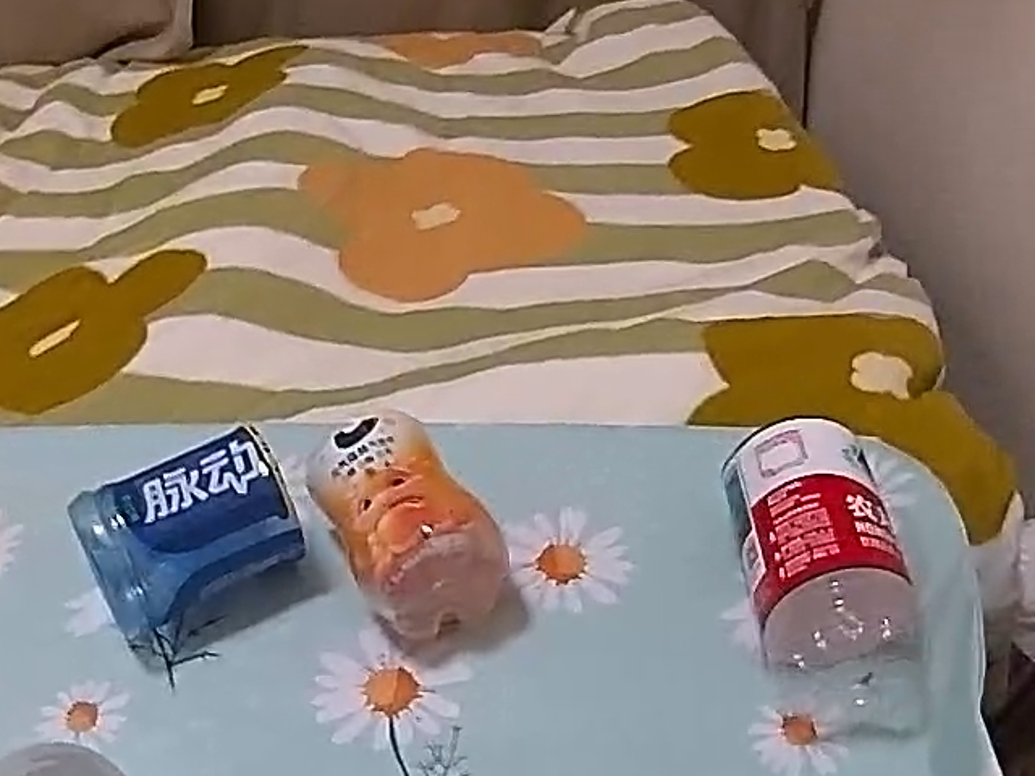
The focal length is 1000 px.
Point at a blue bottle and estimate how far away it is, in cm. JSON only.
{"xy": [191, 524], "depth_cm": 37.8}
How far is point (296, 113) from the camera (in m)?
1.078
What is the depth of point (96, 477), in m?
0.474
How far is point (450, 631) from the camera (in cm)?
41.1
